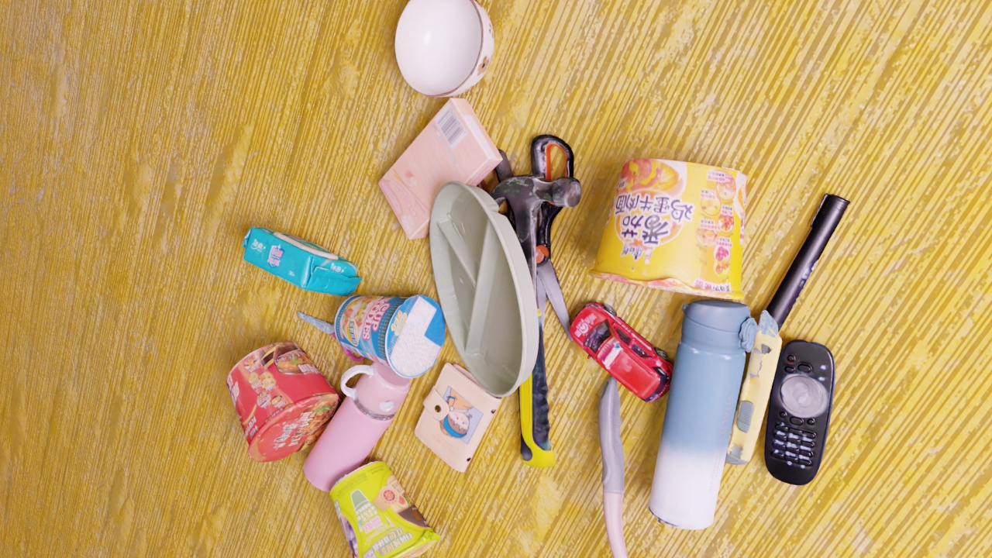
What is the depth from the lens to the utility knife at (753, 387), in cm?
66.7
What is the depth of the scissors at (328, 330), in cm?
95.0
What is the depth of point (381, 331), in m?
0.804
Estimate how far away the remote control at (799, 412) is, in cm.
65.0
